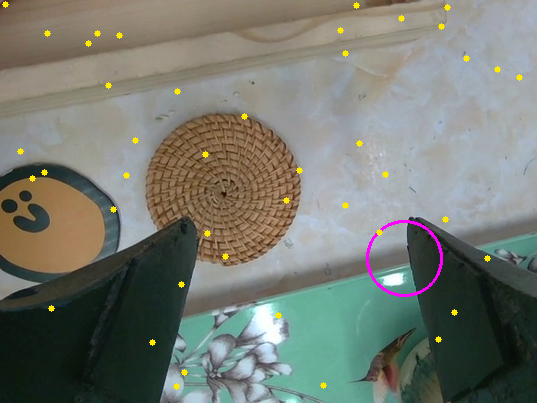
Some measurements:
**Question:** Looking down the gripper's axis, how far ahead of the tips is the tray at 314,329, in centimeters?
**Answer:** 1.2

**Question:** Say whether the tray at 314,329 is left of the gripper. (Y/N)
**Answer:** N.

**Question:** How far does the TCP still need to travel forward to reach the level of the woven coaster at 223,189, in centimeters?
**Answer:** 7.8

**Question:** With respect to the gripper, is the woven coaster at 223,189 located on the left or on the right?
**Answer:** left

